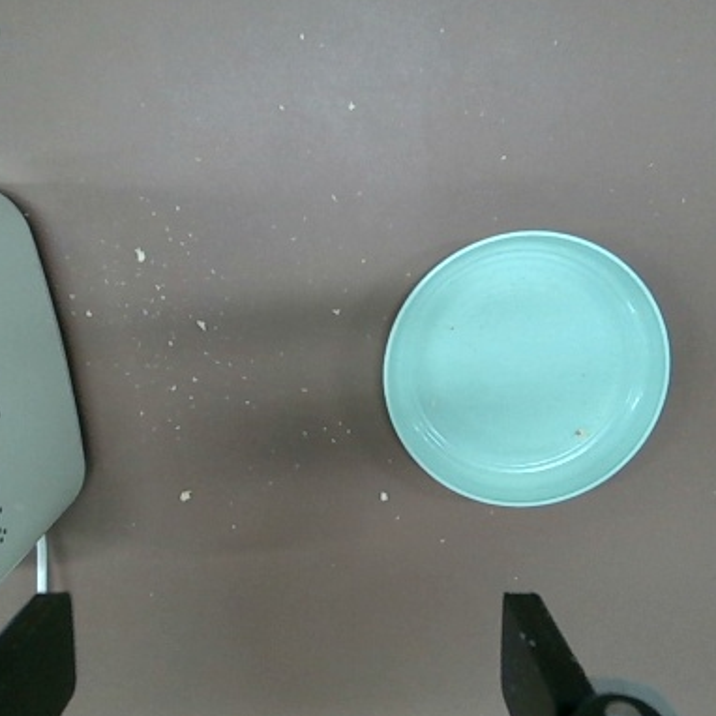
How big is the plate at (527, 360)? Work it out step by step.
Actual size ≈ 19.9 cm
Opposite edges: (385, 368), (668, 368)
Size in the image = 668 - 385 = 283 px
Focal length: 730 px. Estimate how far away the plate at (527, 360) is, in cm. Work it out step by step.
Depth = focal length · actual size / size in the image = 730 · 19.9 / 283 = 51.3 cm
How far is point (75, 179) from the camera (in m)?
0.51
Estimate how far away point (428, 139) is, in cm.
49.9
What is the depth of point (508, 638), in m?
0.14
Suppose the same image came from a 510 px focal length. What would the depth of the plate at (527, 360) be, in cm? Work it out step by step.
Depth = focal length · actual size / size in the image = 510 · 19.9 / 283 = 35.9 cm
